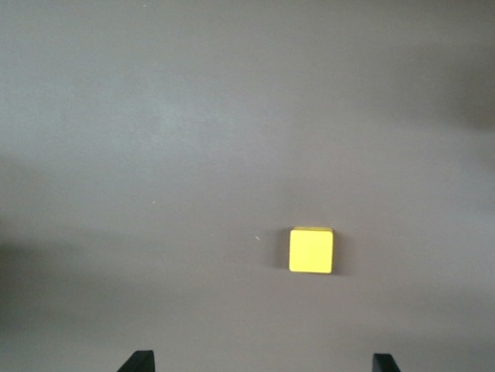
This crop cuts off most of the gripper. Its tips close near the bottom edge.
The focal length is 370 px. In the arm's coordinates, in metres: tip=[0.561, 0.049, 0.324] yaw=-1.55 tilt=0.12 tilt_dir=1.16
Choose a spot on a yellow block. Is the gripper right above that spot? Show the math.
Yellow block: pixel (311, 244)
Going straight down, the gripper lands at: (305, 262)
Offset right in the picture ~ 0.007 m
Offset up in the picture ~ 0.021 m
Picture right, in the arm's axes = (cos(yaw), sin(yaw)) = (cos(-1.55), sin(-1.55)) = (0.021, -1.000)
Picture up, in the arm's axes = (-sin(yaw), cos(yaw)) = (1.000, 0.021)
Move = offset right * picture right + offset up * picture up = 0.007 * (0.021, -1.000) + 0.021 * (1.000, 0.021) = (0.021, -0.007) m
Target = tip + move = (0.561, 0.049) + (0.021, -0.007) = (0.582, 0.042) m
Length of the move = sqrt(0.021**2 + (-0.007)**2) = 0.022 m
Lined up (within 0.02 m)? 0.022 >= 0.02, so no
